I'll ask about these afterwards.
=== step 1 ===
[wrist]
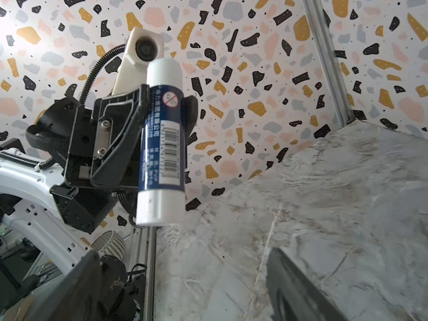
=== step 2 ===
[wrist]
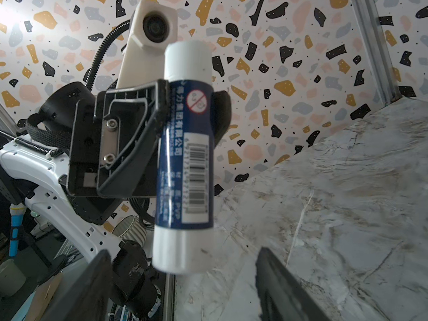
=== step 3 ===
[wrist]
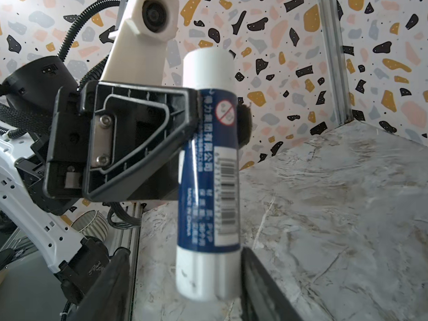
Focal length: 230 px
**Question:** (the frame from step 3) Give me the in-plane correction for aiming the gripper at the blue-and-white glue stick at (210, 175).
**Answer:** Right 0.011 metres / up 0.036 metres.

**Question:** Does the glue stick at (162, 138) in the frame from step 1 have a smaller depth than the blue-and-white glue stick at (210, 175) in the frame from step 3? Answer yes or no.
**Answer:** No.

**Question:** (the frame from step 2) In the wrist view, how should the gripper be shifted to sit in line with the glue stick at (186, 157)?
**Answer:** Right 0.002 metres / up 0.038 metres.

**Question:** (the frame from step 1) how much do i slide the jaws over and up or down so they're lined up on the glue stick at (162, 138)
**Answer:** Left 0.010 metres / up 0.029 metres.

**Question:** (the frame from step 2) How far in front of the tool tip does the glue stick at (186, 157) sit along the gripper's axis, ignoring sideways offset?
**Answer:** Approx. 0.014 metres.

